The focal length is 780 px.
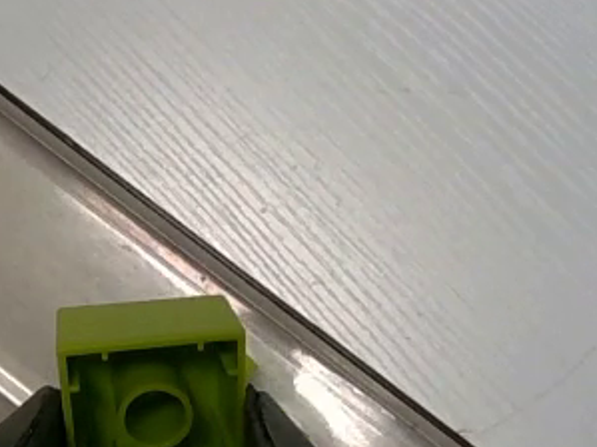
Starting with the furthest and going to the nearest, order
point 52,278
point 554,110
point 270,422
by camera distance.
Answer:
point 554,110 > point 52,278 > point 270,422

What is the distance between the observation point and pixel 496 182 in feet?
0.872

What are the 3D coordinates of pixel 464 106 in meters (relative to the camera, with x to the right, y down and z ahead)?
(0.052, -0.037, 0.269)

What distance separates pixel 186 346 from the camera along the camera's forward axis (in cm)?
13.6

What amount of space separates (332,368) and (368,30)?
111mm

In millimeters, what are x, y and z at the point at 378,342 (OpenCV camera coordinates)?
(25, 39, 255)

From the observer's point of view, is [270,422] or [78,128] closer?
[270,422]

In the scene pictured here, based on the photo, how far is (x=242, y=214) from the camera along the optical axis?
25.8cm

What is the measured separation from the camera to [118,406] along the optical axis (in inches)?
5.13

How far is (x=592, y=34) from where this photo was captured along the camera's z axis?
0.902 feet

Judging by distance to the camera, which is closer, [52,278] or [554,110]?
[52,278]

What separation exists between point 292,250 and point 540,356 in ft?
0.282

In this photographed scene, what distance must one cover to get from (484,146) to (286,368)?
9.6 cm

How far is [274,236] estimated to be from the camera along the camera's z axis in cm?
25.8

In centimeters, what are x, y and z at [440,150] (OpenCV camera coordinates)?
(4.5, -2.3, 26.6)

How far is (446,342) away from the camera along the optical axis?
10.12 inches

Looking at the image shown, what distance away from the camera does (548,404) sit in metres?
0.257

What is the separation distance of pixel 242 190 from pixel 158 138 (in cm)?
3.3

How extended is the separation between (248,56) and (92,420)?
0.161 m

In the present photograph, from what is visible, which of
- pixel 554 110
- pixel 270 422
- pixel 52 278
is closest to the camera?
pixel 270 422

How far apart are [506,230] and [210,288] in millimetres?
97

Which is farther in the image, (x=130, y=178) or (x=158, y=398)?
(x=130, y=178)

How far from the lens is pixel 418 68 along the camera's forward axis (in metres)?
0.269
